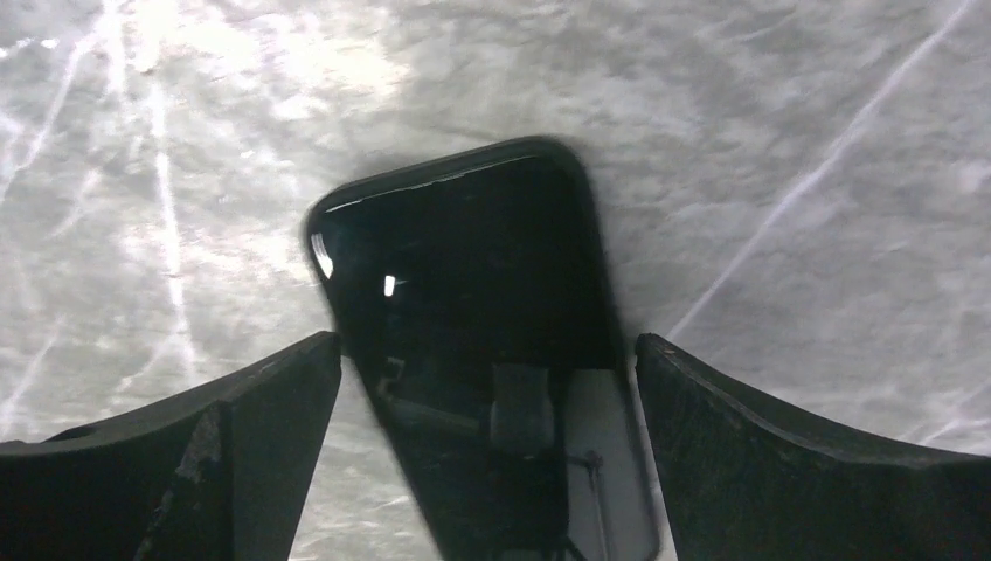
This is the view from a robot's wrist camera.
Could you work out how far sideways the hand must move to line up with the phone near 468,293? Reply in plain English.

Relative to the jaws, the side-to-side position of the phone near 468,293 is 0.4 cm left.

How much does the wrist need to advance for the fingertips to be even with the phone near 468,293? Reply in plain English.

To be level with the phone near 468,293, the gripper must still advance 0.6 cm.

